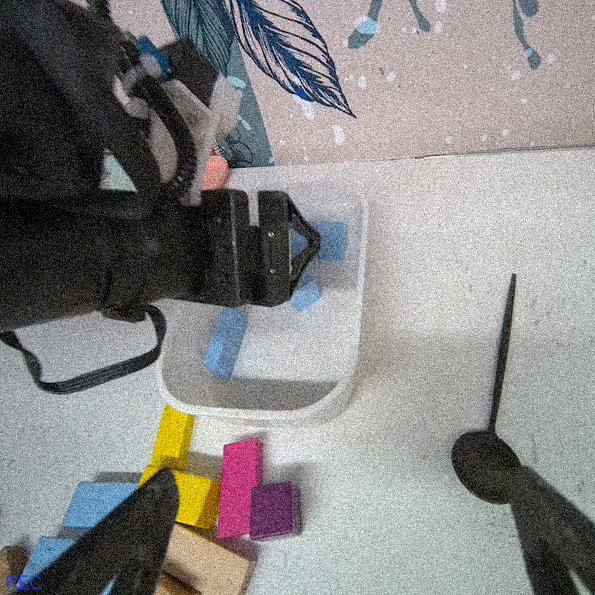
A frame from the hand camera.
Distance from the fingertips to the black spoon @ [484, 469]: 7.3 inches.
